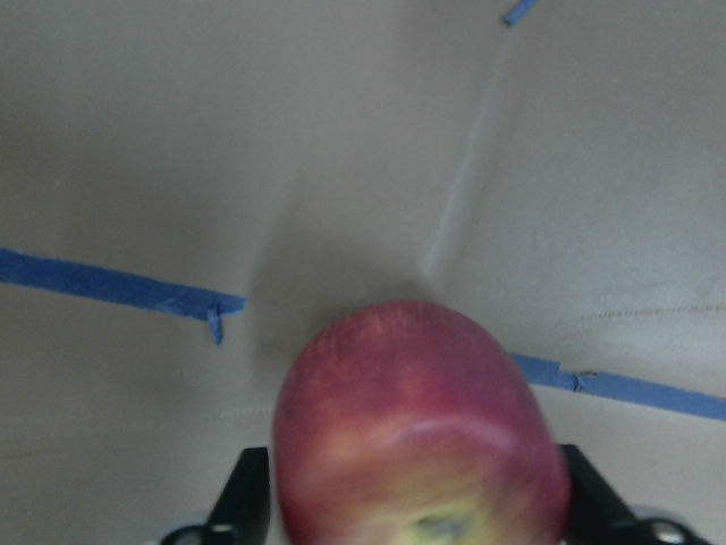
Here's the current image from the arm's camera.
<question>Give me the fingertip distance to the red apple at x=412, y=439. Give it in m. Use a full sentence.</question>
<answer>The distance from the fingertips to the red apple at x=412, y=439 is 0.05 m.</answer>
